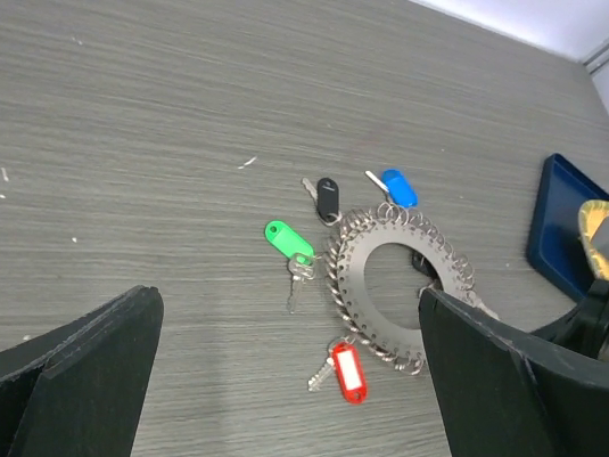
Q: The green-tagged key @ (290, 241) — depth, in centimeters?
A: 38.3
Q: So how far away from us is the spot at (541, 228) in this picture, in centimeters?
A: 52.2
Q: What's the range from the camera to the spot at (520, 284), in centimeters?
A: 48.9
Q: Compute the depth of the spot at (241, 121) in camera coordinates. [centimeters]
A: 42.2
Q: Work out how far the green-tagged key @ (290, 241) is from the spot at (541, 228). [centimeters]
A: 32.0
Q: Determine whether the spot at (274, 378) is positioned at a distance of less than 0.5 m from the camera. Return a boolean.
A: True
